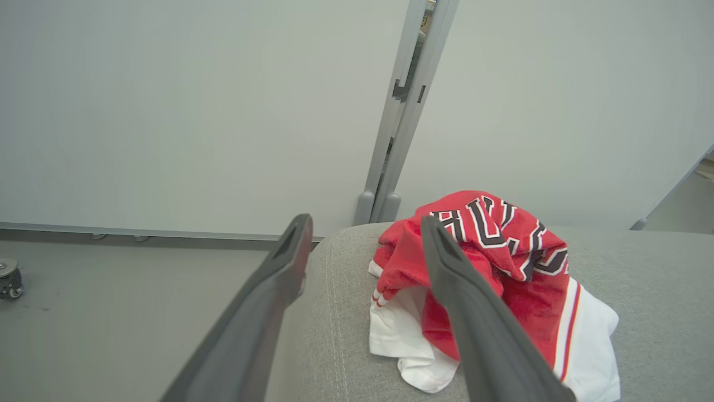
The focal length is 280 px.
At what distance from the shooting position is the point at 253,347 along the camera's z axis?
2.39 inches

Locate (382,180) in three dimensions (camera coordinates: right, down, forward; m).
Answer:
(0.063, -0.050, 0.662)

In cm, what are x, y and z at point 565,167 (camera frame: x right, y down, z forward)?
(55.4, -9.0, 71.1)

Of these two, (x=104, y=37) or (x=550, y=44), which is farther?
(x=550, y=44)

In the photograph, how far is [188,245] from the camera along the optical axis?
719 mm

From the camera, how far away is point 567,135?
0.65 m

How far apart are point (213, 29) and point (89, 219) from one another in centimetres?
52.4

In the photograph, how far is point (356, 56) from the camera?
49.4 centimetres

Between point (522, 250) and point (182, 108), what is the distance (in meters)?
0.58

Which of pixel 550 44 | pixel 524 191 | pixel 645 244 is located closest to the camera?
pixel 645 244

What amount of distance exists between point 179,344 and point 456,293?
25.26 inches

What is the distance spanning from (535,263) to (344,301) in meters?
0.19

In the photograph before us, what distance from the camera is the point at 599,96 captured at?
0.60m

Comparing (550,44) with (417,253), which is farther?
(550,44)

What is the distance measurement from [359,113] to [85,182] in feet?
1.94

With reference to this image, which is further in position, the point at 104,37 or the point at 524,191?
the point at 524,191

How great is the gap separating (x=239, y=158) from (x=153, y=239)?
0.38 m

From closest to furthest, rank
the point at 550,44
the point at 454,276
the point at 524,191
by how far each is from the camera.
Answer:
the point at 454,276
the point at 550,44
the point at 524,191

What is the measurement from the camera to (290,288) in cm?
8.3

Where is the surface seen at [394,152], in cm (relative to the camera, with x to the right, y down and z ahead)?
(8.5, -11.0, 62.3)

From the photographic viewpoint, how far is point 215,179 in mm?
593

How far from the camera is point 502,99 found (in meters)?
0.58

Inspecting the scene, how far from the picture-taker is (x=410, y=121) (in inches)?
22.97
